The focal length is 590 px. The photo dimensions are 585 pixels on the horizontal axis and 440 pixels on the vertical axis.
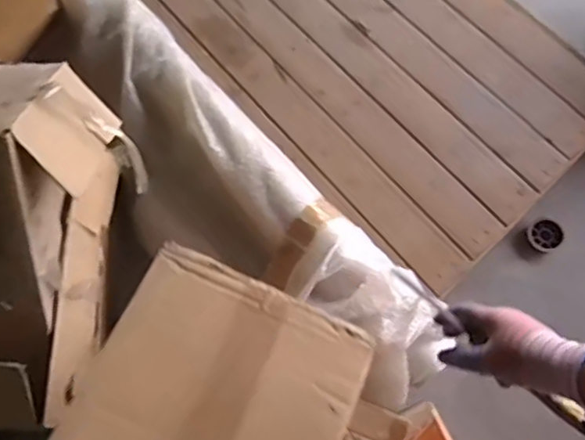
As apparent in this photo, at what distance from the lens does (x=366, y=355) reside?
28.89 inches

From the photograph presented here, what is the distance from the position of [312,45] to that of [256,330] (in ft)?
3.016

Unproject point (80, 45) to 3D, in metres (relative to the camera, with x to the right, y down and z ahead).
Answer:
(-0.487, -0.401, 1.344)

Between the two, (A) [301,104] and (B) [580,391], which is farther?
(A) [301,104]

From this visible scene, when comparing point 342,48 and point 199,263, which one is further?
point 342,48

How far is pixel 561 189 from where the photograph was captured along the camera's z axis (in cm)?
135.7

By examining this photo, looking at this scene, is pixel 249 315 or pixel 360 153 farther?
pixel 360 153

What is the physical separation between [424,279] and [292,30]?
27.42 inches

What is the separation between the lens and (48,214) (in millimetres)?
998

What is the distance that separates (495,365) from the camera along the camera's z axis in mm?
568

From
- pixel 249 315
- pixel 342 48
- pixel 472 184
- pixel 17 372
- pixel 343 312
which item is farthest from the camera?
pixel 342 48

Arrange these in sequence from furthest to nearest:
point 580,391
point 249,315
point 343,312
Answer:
point 343,312
point 249,315
point 580,391

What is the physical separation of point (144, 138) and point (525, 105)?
34.04 inches

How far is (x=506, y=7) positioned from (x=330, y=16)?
434mm

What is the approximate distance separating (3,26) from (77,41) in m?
0.155

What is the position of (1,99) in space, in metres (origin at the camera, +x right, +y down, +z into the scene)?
(-0.460, -0.190, 0.927)

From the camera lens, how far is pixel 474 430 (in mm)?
1290

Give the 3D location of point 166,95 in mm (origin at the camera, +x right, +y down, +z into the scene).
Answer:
(-272, -269, 1276)

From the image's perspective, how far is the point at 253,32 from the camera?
147.1cm

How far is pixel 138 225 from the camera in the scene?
128.9 cm

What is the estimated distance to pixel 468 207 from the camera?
129.4cm

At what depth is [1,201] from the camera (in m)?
0.890

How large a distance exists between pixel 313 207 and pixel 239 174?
16.3cm
